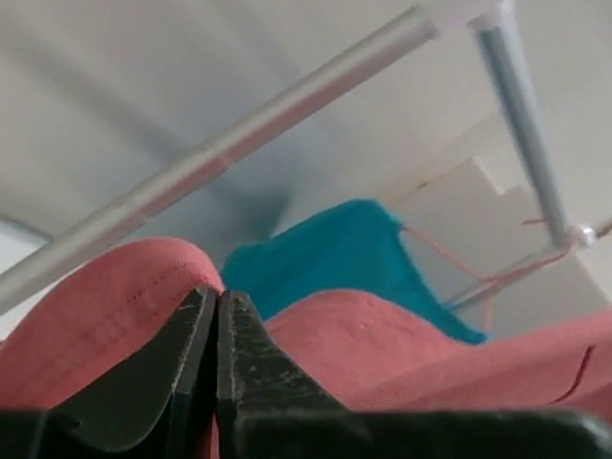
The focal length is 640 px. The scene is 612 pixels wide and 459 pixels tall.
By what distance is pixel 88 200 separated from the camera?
745mm

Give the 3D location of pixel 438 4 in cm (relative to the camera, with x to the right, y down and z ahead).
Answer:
(6.8, -11.7, 33.9)

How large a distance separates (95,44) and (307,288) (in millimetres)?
426

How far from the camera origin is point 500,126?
3.354 feet

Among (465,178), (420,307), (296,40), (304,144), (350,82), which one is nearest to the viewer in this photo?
(350,82)

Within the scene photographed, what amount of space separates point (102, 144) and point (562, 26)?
62.5 cm

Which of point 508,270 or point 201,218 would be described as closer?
point 508,270

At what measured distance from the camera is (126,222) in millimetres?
378

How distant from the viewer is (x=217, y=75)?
67.5cm

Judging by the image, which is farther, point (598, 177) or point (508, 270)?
point (598, 177)

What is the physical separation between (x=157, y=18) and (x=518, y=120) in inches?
13.01

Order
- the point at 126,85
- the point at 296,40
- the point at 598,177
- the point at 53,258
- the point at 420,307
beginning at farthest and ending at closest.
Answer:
the point at 598,177
the point at 420,307
the point at 296,40
the point at 126,85
the point at 53,258

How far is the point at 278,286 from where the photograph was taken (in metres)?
0.87

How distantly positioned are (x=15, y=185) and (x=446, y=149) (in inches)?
25.34

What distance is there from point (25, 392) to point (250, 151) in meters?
0.23

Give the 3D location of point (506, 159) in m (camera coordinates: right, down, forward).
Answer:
(0.319, -0.113, 1.059)

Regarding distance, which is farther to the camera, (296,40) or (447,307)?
(447,307)

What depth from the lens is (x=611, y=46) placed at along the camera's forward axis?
0.98 meters

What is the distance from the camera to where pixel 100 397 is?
8.2cm

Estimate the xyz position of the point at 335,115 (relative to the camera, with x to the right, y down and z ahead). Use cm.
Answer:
(3.6, -14.6, 82.6)

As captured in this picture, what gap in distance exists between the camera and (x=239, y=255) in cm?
89.4

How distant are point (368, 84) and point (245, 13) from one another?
9.00 inches

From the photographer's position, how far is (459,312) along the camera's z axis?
0.77 metres
